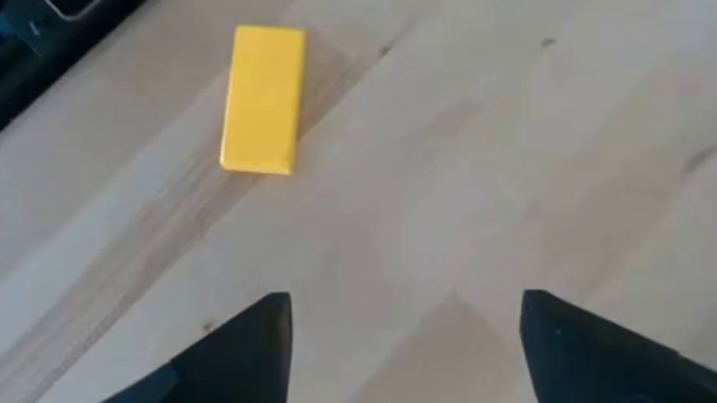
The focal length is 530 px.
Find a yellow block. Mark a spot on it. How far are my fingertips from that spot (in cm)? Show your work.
Where the fingertips would meet: pixel (418, 319), depth ≈ 10.9 cm
Yellow block: pixel (266, 75), depth ≈ 22.6 cm
Ahead = object depth − fingertip depth = 22.6 − 10.9 = 11.7 cm
Right of the fingertips ≈ -5.4 cm
Down from the fingertips ≈ -8.6 cm
Total distance = √(ahead² + right² + down²) = √(11.7² + (-5.4)² + (-8.6)²) = 15.5 cm
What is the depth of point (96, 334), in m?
0.228
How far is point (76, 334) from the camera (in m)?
0.228
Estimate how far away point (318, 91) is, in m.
0.241
